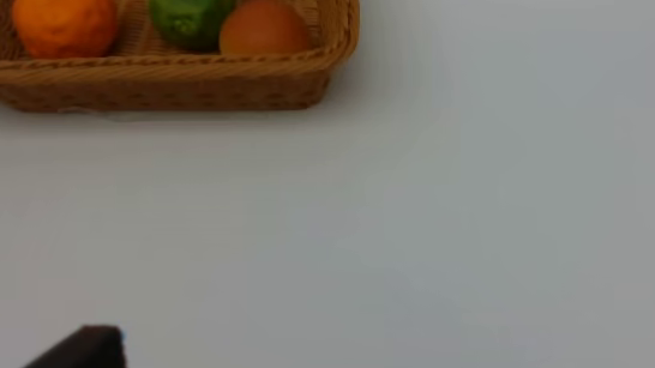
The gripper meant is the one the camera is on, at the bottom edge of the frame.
[request] Please report the distance between the fingertips and the tan basket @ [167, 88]. Measure in centimeters. Number only.
[reply] 44.0
